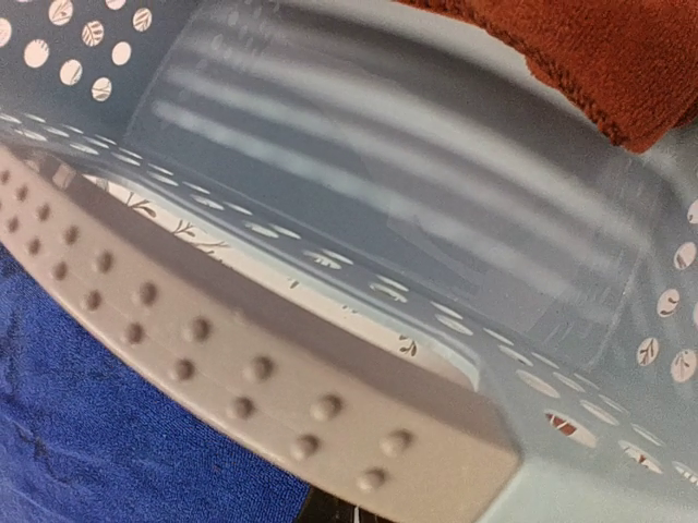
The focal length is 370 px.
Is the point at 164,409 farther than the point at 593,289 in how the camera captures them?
Yes

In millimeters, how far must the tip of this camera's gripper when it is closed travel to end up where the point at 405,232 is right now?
64

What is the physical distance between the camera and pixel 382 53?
0.360 ft

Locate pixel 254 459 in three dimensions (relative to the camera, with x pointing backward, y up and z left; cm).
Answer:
(-11.6, -7.1, 3.4)

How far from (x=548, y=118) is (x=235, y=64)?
109mm

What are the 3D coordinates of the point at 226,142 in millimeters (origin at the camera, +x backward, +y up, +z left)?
(-117, 40, 42)

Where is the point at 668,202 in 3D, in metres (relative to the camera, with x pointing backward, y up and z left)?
(-0.095, 0.020, -0.109)

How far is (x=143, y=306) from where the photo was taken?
1.75 inches

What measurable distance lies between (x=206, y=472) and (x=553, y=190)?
0.158 meters

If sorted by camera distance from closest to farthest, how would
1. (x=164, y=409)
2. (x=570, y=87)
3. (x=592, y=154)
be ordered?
(x=570, y=87) → (x=592, y=154) → (x=164, y=409)

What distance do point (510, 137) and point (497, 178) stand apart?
1.4cm

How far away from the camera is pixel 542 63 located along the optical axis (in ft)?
0.255

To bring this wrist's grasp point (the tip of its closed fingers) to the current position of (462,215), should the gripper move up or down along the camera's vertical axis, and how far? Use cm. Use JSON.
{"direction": "up", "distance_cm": 6.5}

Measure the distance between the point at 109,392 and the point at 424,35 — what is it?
183 mm

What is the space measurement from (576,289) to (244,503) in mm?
141

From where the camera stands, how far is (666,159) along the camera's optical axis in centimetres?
9.5

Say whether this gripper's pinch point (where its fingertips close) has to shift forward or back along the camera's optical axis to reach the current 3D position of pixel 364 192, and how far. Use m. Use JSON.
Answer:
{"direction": "forward", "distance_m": 0.018}

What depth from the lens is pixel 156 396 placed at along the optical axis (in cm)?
12.3

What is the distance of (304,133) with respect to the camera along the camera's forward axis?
0.114m

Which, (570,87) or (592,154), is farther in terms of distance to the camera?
(592,154)

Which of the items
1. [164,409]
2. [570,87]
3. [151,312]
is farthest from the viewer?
[164,409]

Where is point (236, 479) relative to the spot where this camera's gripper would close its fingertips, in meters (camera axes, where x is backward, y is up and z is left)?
(-0.025, -0.030, 0.044)

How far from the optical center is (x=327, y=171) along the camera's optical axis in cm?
11.3

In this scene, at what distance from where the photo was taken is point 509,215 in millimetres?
105

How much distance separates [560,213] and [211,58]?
5.23 inches

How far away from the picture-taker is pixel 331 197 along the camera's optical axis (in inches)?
4.43

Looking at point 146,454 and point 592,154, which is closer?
point 592,154
